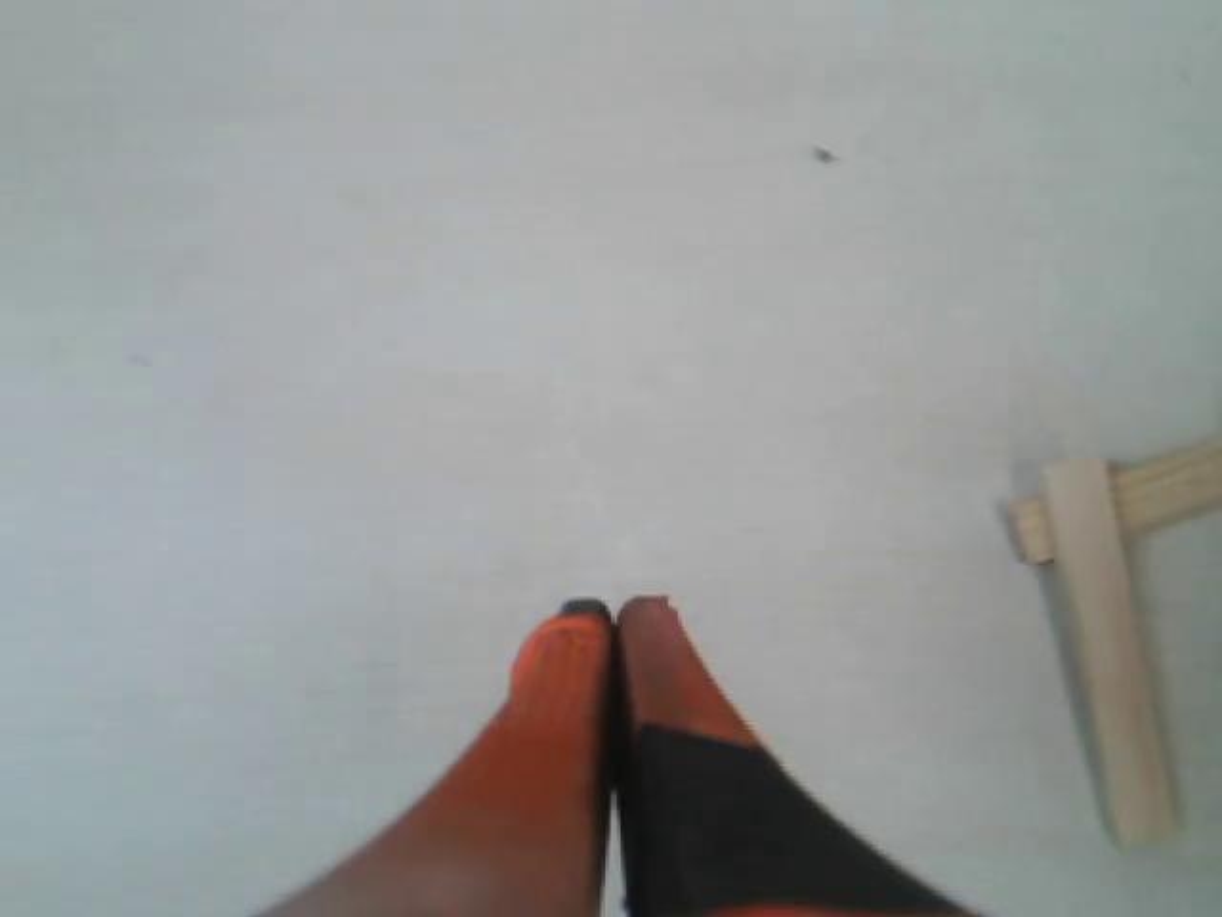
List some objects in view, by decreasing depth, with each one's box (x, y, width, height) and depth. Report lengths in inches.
wooden block: [1012, 437, 210, 127], 11.4 in
wooden block: [1044, 460, 132, 386], 10.9 in

